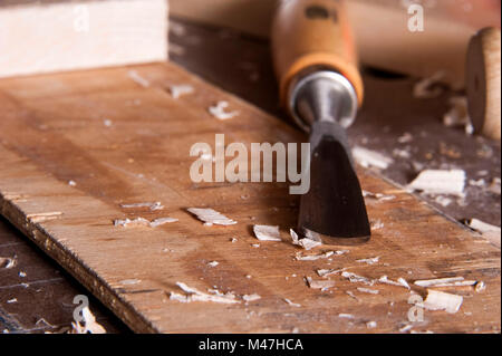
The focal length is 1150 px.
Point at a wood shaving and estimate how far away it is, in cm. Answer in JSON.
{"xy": [202, 296], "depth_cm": 36.9}
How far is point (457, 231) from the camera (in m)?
0.41
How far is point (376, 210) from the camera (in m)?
0.43
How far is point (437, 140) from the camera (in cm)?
52.7
